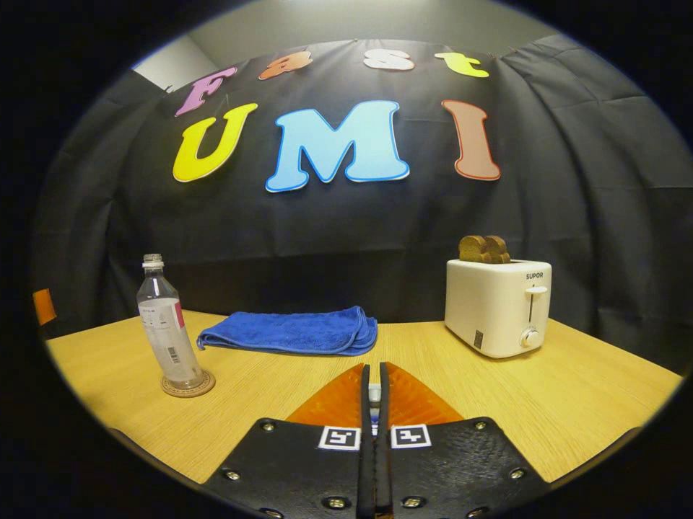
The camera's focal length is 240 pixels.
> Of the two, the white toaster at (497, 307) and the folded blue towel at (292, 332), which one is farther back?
The folded blue towel.
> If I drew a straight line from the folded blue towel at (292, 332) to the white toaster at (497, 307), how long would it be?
361 millimetres.
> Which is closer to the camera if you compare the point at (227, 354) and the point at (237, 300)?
The point at (227, 354).
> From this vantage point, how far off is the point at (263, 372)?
292 millimetres.
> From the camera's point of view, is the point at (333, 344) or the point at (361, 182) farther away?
The point at (361, 182).
